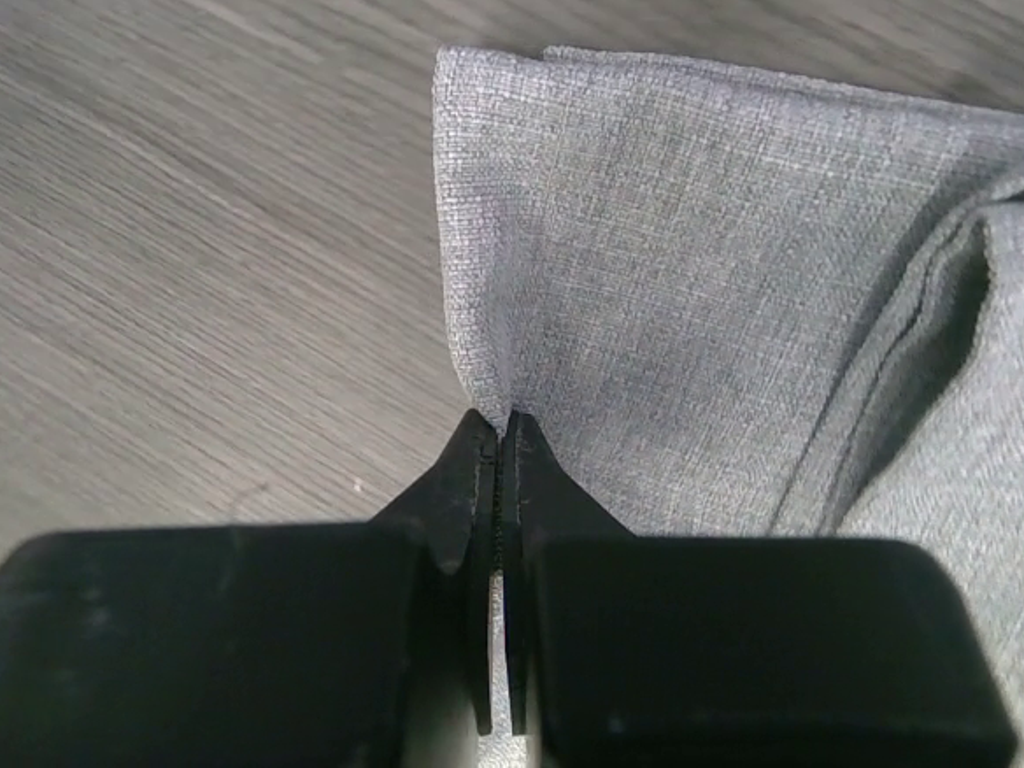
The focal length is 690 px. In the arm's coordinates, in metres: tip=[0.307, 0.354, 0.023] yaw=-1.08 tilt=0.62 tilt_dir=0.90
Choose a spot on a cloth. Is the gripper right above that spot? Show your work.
Cloth: at (772, 302)
Going straight down, the gripper lands at: (511, 418)
Offset right in the picture ≈ 0.051 m
Offset up in the picture ≈ 0.032 m
Picture right, in the arm's axes = (cos(yaw), sin(yaw)) = (cos(-1.08), sin(-1.08)) = (0.471, -0.882)
Picture up, in the arm's axes = (-sin(yaw), cos(yaw)) = (0.882, 0.471)
Move = offset right · picture right + offset up · picture up = 0.051 · (0.471, -0.882) + 0.032 · (0.882, 0.471) = (0.052, -0.030) m
Target = tip + move = (0.307, 0.354) + (0.052, -0.030) = (0.359, 0.324) m
Length of the move = √(0.052² + (-0.030)²) = 0.060 m
Lined up (within 0.02 m)? 0.060 ≥ 0.02, so no
